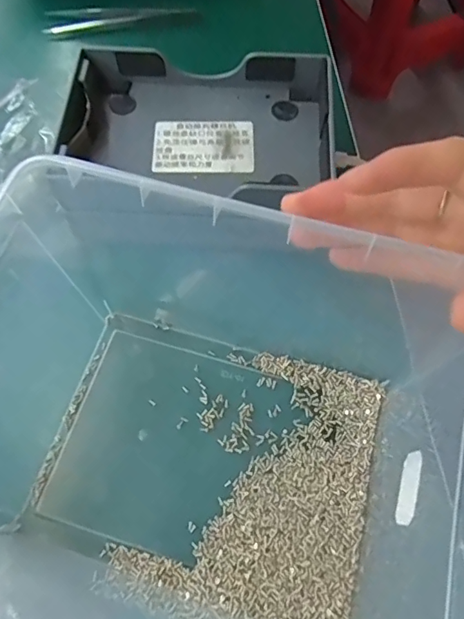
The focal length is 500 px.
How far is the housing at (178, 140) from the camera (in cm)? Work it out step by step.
Endpoints: (59, 126), (332, 136)
Real size ≈ 16.3 cm
Size in the image = √((332 - 59)² + (136 - 126)²) = 273 px
Depth = focal length × real size / size in the image = 500 × 16.3 / 273 = 29.9 cm
